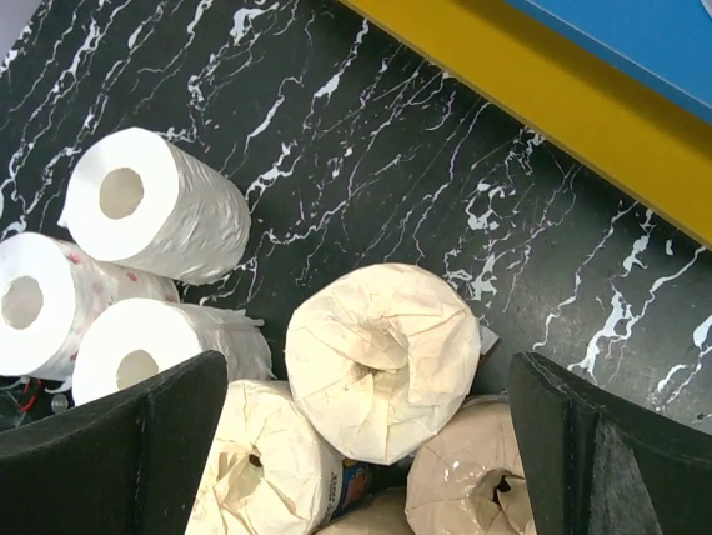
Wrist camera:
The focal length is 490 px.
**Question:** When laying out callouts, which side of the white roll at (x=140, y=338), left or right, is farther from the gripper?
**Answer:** left

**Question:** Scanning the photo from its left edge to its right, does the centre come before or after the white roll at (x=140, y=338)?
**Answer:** after

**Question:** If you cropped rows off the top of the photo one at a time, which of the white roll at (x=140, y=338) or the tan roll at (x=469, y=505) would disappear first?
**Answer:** the white roll

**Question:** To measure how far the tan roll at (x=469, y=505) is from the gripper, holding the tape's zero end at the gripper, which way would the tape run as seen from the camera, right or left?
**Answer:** right

